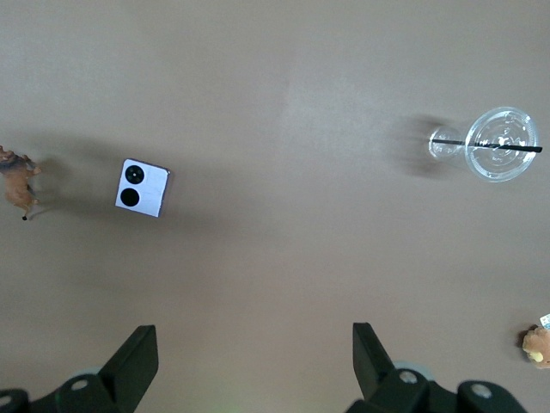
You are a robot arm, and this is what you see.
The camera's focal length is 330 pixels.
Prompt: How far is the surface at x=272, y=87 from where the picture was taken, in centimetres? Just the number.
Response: 55.0

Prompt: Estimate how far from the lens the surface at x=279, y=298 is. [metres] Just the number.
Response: 0.624

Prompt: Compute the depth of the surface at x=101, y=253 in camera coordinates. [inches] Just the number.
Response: 23.5

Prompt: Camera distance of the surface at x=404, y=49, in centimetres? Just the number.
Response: 54.5

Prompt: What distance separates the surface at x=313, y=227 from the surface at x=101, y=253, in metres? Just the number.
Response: 0.384

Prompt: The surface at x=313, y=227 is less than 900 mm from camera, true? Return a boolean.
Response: True

